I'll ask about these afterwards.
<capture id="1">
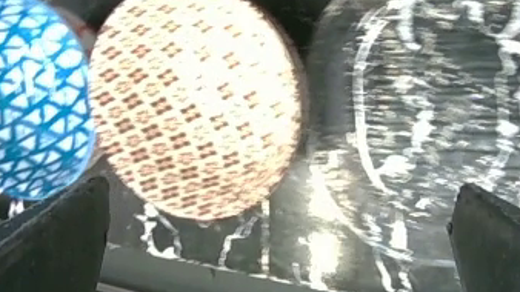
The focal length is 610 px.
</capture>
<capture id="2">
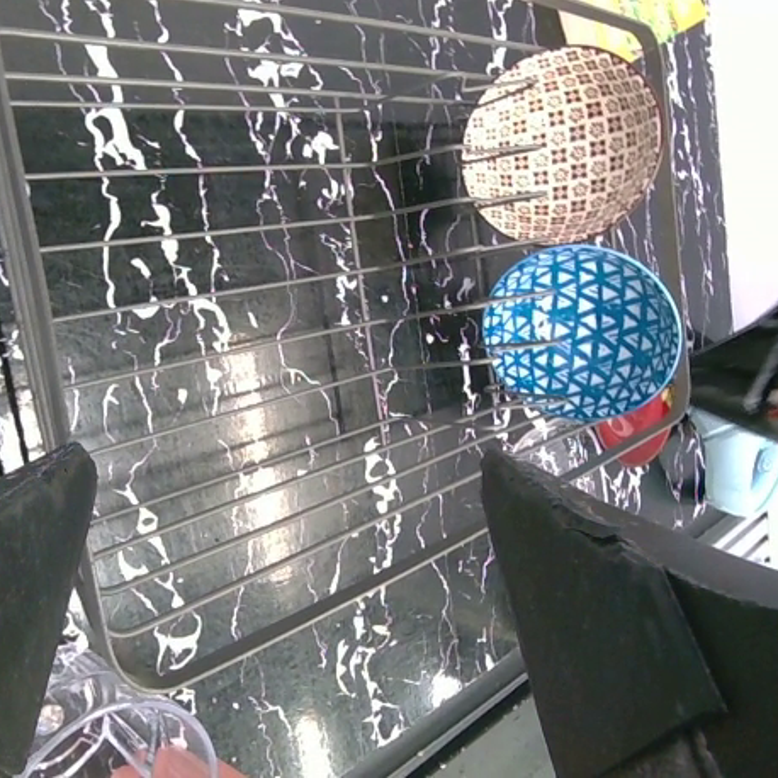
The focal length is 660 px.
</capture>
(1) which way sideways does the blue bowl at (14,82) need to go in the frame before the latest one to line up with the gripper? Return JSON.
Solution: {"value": "right"}
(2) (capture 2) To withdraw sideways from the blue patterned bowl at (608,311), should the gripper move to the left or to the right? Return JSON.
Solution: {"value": "left"}
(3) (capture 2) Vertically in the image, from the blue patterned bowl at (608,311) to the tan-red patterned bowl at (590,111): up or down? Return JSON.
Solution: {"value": "up"}
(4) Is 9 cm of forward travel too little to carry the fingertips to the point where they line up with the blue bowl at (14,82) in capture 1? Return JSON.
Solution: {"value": true}
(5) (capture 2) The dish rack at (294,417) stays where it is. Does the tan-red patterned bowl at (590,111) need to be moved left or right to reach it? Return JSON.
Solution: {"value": "left"}
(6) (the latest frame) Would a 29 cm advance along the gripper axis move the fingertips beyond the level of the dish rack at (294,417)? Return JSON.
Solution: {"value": true}
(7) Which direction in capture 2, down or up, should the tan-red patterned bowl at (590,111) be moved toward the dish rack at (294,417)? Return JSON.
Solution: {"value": "down"}
